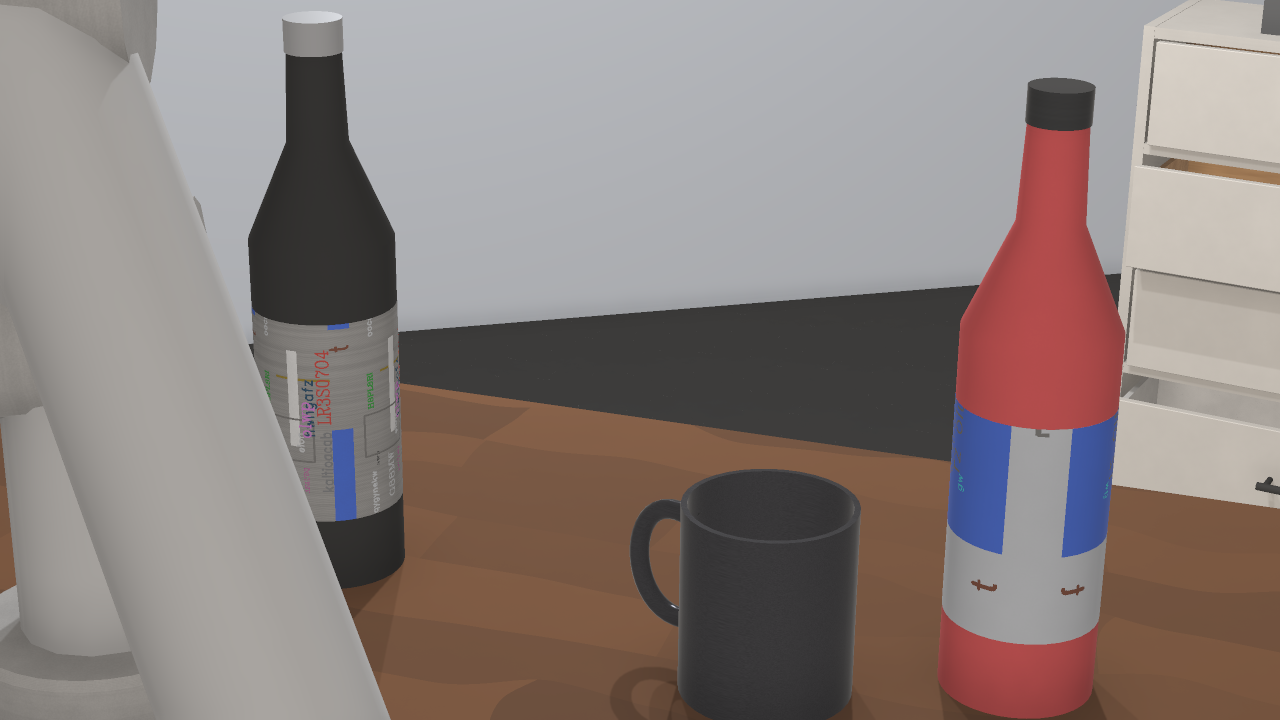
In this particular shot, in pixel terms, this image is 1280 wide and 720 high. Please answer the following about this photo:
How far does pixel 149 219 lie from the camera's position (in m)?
0.801

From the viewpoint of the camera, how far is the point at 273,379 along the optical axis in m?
1.141

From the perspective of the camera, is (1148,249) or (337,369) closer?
(337,369)

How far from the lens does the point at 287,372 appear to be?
1135mm

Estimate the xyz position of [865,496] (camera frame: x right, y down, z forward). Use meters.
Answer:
(0.133, 0.080, 1.295)

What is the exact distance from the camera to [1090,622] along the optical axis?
105.1cm

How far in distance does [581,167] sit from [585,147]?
3.9 cm

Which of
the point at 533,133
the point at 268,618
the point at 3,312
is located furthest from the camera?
the point at 533,133

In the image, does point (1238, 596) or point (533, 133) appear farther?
point (533, 133)

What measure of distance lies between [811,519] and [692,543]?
0.267 feet

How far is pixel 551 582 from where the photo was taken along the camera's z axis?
3.890 feet

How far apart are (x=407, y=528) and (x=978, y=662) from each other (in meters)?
0.356

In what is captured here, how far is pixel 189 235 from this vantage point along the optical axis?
0.813m

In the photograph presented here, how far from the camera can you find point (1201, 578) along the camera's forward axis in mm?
1198

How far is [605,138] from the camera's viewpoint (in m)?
4.091

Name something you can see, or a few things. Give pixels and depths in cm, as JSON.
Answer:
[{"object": "mug", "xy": [760, 593], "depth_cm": 101.7}]

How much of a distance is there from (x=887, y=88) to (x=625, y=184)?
541 mm

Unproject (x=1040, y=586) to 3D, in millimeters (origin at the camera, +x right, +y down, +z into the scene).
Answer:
(188, 106, 1029)
